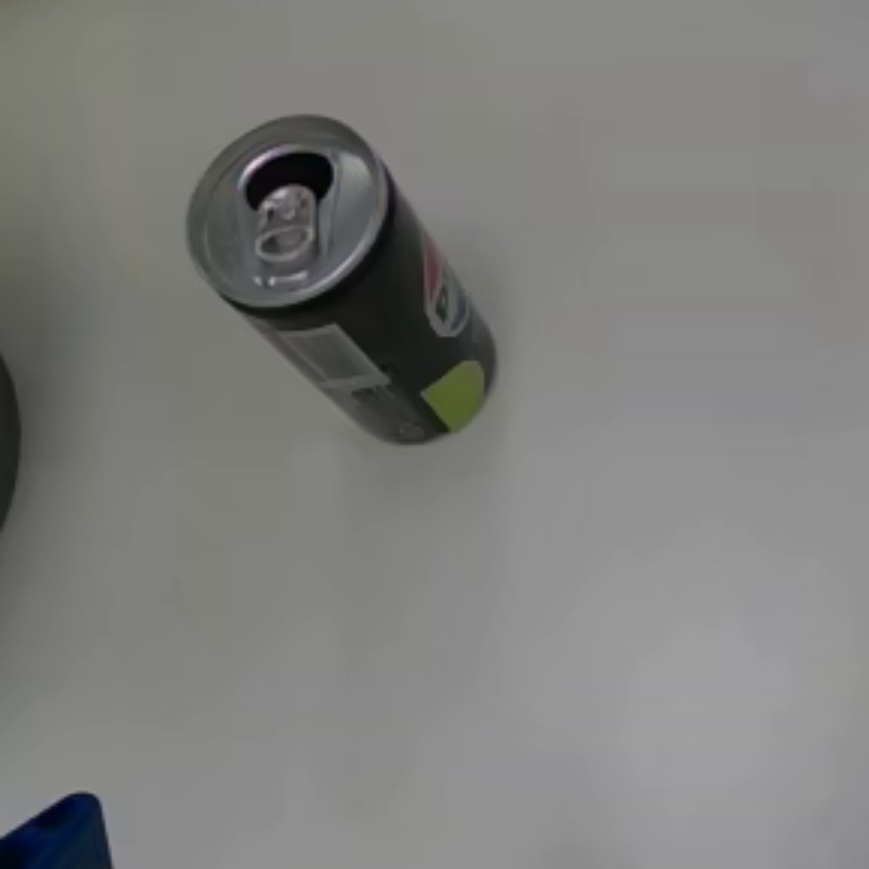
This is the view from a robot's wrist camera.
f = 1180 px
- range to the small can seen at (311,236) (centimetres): 28.4
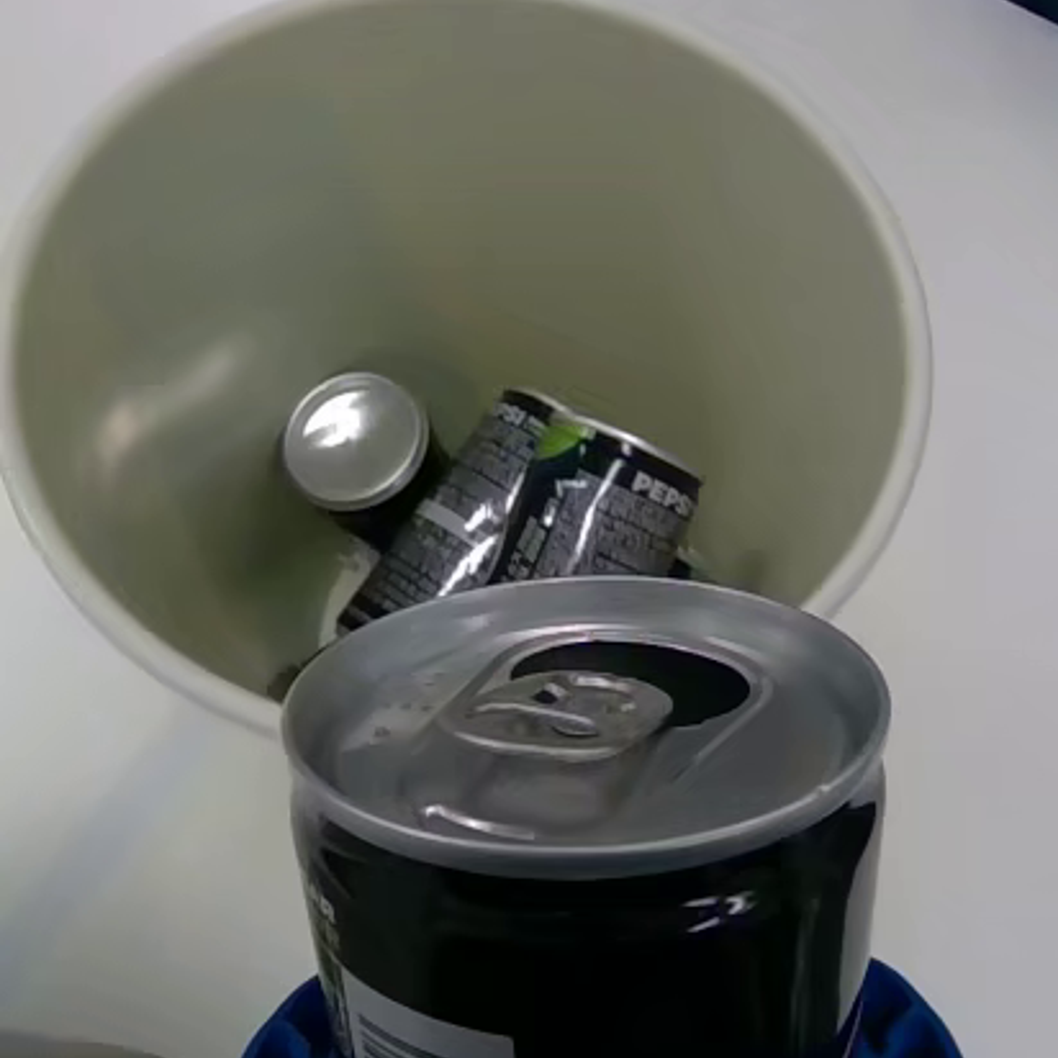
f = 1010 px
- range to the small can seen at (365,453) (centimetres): 34.5
